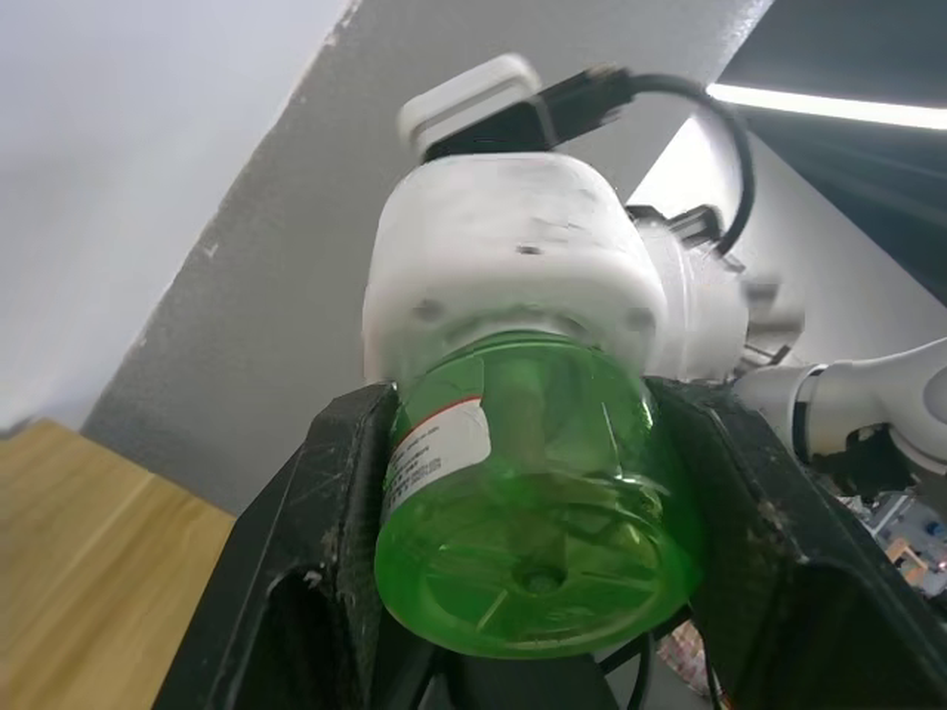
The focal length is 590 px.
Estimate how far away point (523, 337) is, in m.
0.085
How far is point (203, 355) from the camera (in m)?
0.650
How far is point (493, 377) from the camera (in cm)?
8.0
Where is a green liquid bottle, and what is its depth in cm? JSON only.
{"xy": [540, 536], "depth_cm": 7.1}
